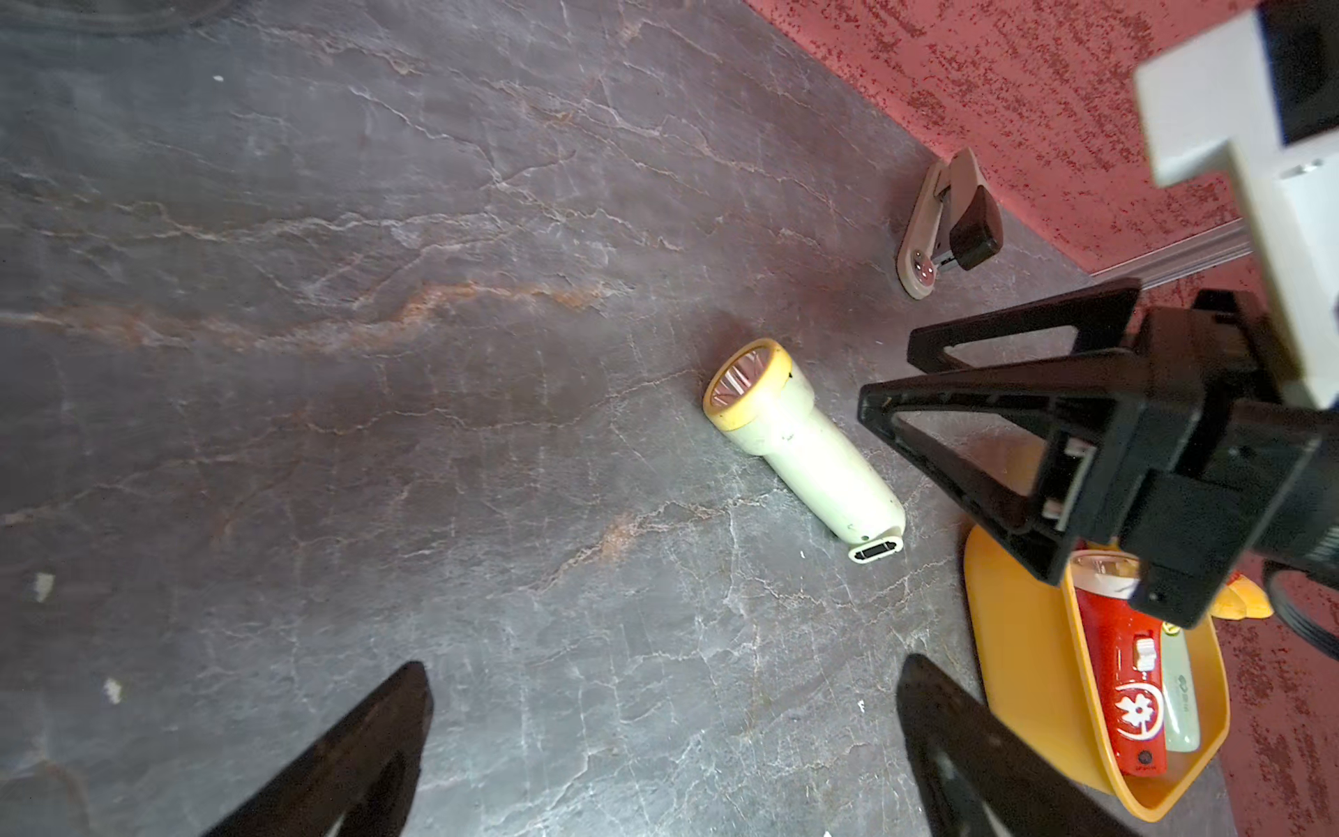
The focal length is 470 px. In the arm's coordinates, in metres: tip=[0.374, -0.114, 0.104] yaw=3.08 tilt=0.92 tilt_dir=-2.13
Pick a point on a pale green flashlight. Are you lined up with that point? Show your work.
Pale green flashlight: pixel (805, 448)
Where the gripper would land if lowered vertically: (531, 634)
Offset right in the image: about 0.110 m
Offset up in the image: about 0.070 m
Image right, in the arm's axes = (cos(yaw), sin(yaw)) = (cos(3.08), sin(3.08)) = (-0.998, 0.062)
Image up, in the arm's axes = (-sin(yaw), cos(yaw)) = (-0.062, -0.998)
Move = offset right * image right + offset up * image up = 0.110 * (-0.998, 0.062) + 0.070 * (-0.062, -0.998) = (-0.114, -0.063) m
Target = tip + move = (0.374, -0.114) + (-0.114, -0.063) = (0.260, -0.177) m
Length of the move = sqrt((-0.114)^2 + (-0.063)^2) = 0.130 m
Lined up (within 0.02 m)? 0.130 >= 0.02, so no
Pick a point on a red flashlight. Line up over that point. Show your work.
Red flashlight: pixel (1119, 681)
Where the gripper would land if lowered vertically: (531, 634)
Offset right in the image: about 0.326 m
Offset up in the image: about -0.039 m
Image right, in the arm's axes = (cos(yaw), sin(yaw)) = (cos(3.08), sin(3.08)) = (-0.998, 0.062)
Image up, in the arm's axes = (-sin(yaw), cos(yaw)) = (-0.062, -0.998)
Move = offset right * image right + offset up * image up = 0.326 * (-0.998, 0.062) + (-0.039) * (-0.062, -0.998) = (-0.323, 0.059) m
Target = tip + move = (0.374, -0.114) + (-0.323, 0.059) = (0.051, -0.055) m
Length of the move = sqrt((-0.323)^2 + 0.059^2) = 0.328 m
Already lined up (within 0.02 m)? 0.328 >= 0.02, so no
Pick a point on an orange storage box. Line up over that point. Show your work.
Orange storage box: pixel (1014, 651)
Where the gripper would land if lowered vertically: (531, 634)
Offset right in the image: about 0.281 m
Offset up in the image: about -0.024 m
Image right, in the arm's axes = (cos(yaw), sin(yaw)) = (cos(3.08), sin(3.08)) = (-0.998, 0.062)
Image up, in the arm's axes = (-sin(yaw), cos(yaw)) = (-0.062, -0.998)
Move = offset right * image right + offset up * image up = 0.281 * (-0.998, 0.062) + (-0.024) * (-0.062, -0.998) = (-0.279, 0.041) m
Target = tip + move = (0.374, -0.114) + (-0.279, 0.041) = (0.095, -0.073) m
Length of the move = sqrt((-0.279)^2 + 0.041^2) = 0.282 m
Already lined up (within 0.02 m)? 0.282 >= 0.02, so no
